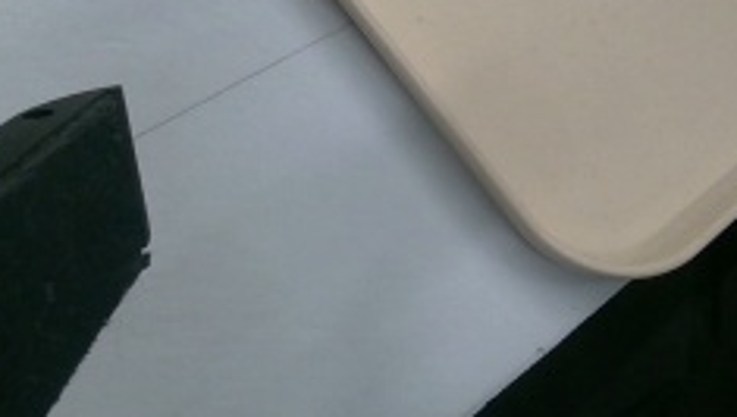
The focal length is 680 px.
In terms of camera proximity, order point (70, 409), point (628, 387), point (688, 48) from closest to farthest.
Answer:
point (70, 409) → point (688, 48) → point (628, 387)

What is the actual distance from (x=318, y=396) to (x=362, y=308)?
0.077 ft

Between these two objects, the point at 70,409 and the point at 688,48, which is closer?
the point at 70,409

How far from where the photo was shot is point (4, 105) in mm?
177

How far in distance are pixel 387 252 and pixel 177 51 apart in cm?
8.0

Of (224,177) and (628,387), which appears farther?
(628,387)

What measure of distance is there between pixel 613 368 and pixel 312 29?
0.528 ft

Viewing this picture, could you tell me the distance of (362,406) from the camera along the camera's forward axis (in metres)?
0.165

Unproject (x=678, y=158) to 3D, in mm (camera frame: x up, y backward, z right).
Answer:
(15, -196, 93)

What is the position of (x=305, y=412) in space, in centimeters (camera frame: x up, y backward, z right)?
(-4.8, -16.3, -1.4)

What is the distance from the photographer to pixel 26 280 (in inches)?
2.86

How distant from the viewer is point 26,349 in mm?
73

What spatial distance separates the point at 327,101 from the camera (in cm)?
19.1

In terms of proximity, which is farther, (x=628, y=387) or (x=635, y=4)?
(x=628, y=387)

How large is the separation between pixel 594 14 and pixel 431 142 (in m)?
0.071

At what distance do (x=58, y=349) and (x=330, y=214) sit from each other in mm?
106

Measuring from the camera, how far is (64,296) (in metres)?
0.078

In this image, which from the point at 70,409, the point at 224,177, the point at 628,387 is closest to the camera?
the point at 70,409

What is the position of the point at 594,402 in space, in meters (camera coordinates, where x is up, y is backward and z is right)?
(-0.071, -0.245, 0.082)

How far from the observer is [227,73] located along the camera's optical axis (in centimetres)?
18.9

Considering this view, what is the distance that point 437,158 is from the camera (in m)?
0.190

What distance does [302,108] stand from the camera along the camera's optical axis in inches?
7.43

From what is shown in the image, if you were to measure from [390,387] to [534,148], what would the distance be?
0.253ft
